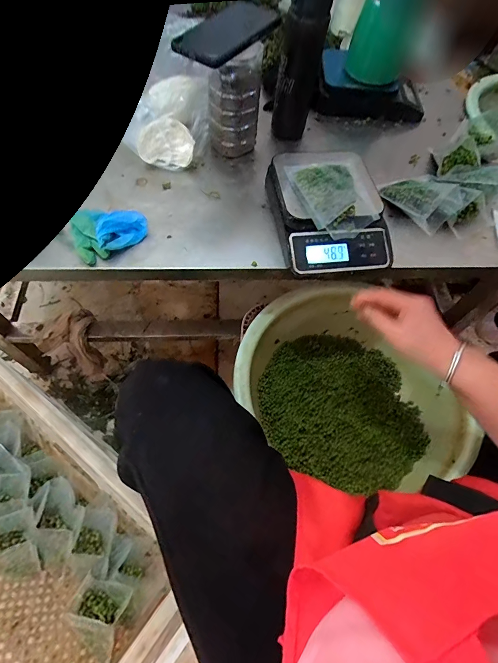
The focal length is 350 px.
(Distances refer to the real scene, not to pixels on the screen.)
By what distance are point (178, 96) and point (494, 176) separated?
0.49 metres

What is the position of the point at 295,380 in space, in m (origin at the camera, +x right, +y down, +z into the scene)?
(0.086, 0.091, 0.644)

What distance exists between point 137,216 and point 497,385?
1.617 ft

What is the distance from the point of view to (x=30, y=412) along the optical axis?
0.50 m

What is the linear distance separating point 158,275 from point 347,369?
1.280ft

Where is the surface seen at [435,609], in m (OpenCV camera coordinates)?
(0.096, 0.142, 0.177)

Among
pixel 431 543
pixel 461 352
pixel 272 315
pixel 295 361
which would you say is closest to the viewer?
pixel 431 543

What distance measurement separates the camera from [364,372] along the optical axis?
0.67 m

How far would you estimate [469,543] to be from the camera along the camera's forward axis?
0.22 metres

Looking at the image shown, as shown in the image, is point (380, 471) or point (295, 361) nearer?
point (380, 471)

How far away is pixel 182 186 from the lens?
1.889 feet

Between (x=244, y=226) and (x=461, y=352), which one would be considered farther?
(x=244, y=226)

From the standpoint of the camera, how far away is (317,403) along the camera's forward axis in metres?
0.62

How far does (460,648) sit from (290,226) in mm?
446

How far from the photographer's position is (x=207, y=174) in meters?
0.59

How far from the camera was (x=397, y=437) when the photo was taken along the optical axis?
607 millimetres

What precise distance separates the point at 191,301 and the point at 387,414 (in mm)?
593

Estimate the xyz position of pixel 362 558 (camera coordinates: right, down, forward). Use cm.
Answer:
(8.2, 16.5, 25.2)

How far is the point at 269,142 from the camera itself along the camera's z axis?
0.66 metres

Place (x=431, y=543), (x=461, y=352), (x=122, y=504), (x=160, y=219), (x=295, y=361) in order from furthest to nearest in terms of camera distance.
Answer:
(x=295, y=361) > (x=160, y=219) > (x=122, y=504) > (x=461, y=352) > (x=431, y=543)

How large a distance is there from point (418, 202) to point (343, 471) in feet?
1.44

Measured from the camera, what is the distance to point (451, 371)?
377 mm

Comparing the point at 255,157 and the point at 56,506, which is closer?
the point at 56,506
